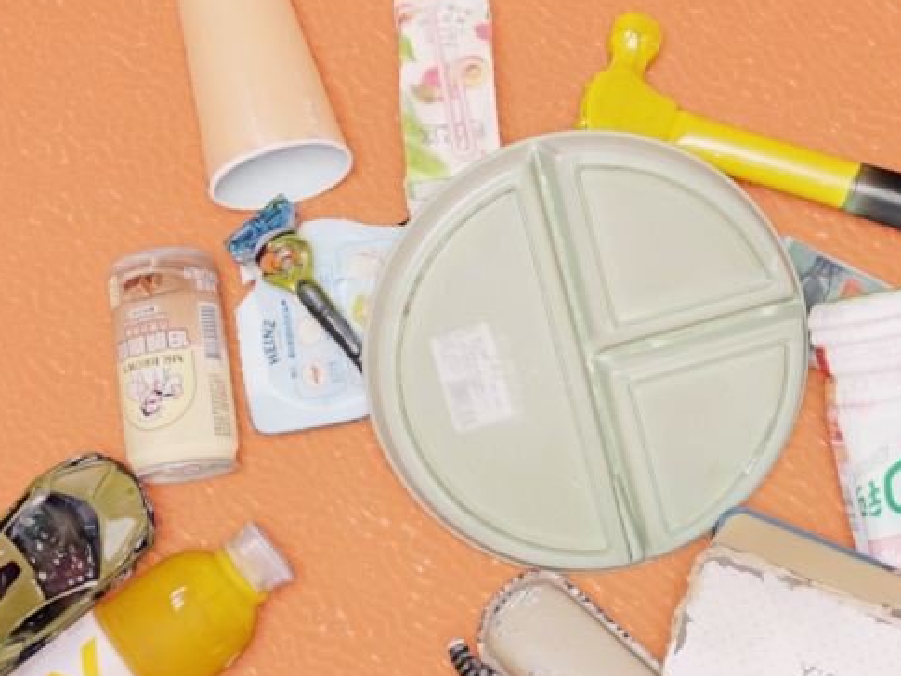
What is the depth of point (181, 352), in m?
0.865
